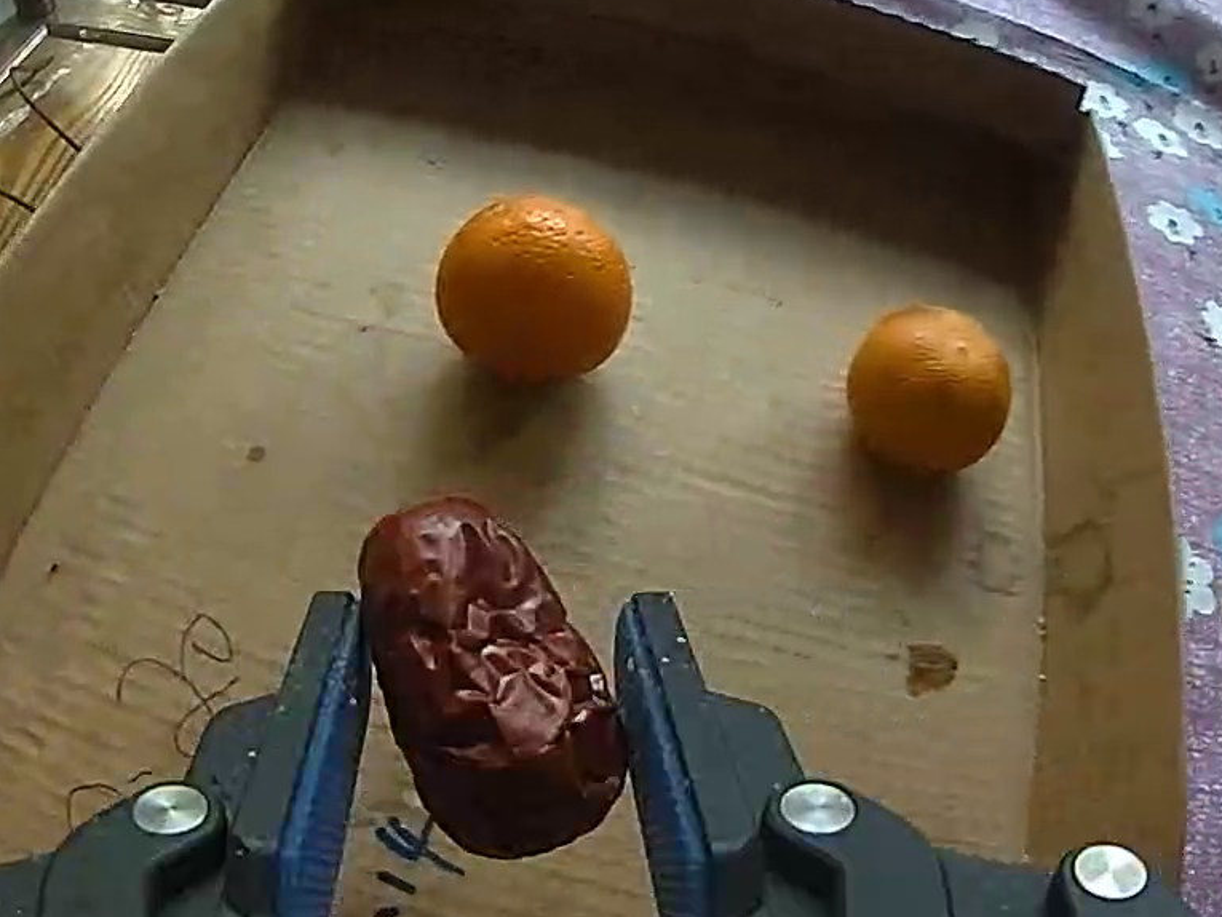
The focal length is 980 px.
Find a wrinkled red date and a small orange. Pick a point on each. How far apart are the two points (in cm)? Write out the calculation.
Wrinkled red date: pixel (500, 703), depth ≈ 10.3 cm
Small orange: pixel (527, 278), depth ≈ 17.0 cm
Gap in the image plane ≈ 5.2 cm
Depth gap = 17.0 - 10.3 = 6.7 cm
Distance = sqrt(gap in the image plane^2 + depth gap^2) = sqrt(5.2^2 + 6.7^2) = 8.5 cm
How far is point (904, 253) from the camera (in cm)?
22.1
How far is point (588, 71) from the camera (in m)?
0.246
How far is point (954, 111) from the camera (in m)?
0.225
